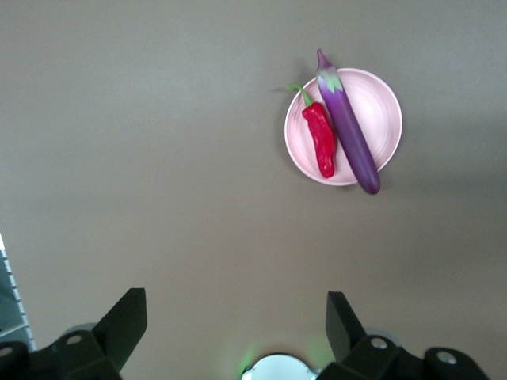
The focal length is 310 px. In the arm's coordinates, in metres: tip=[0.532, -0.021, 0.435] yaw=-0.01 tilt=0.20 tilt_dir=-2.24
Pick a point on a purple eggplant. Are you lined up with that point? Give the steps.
Purple eggplant: pixel (351, 138)
Spot straight below the gripper: (278, 169)
Offset right in the picture ≈ 0.122 m
Offset up in the picture ≈ 0.062 m
Picture right, in the arm's axes = (cos(yaw), sin(yaw)) = (cos(-0.01), sin(-0.01)) = (1.000, -0.010)
Picture up, in the arm's axes = (-sin(yaw), cos(yaw)) = (0.010, 1.000)
Move = offset right * picture right + offset up * picture up = 0.122 * (1.000, -0.010) + 0.062 * (0.010, 1.000) = (0.123, 0.061) m
Goal = tip + move = (0.532, -0.021) + (0.123, 0.061) = (0.655, 0.040) m
Length of the move = sqrt(0.123^2 + 0.061^2) = 0.137 m
Lined up (within 0.02 m)? 0.137 >= 0.02, so no
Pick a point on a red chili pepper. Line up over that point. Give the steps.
Red chili pepper: pixel (321, 130)
Spot straight below the gripper: (278, 169)
Offset right in the picture ≈ 0.074 m
Offset up in the picture ≈ 0.076 m
Picture right, in the arm's axes = (cos(yaw), sin(yaw)) = (cos(-0.01), sin(-0.01)) = (1.000, -0.010)
Picture up, in the arm's axes = (-sin(yaw), cos(yaw)) = (0.010, 1.000)
Move = offset right * picture right + offset up * picture up = 0.074 * (1.000, -0.010) + 0.076 * (0.010, 1.000) = (0.075, 0.075) m
Goal = tip + move = (0.532, -0.021) + (0.075, 0.075) = (0.607, 0.054) m
Length of the move = sqrt(0.075^2 + 0.075^2) = 0.106 m
Lined up before the move (within 0.02 m)? 0.106 >= 0.02, so no
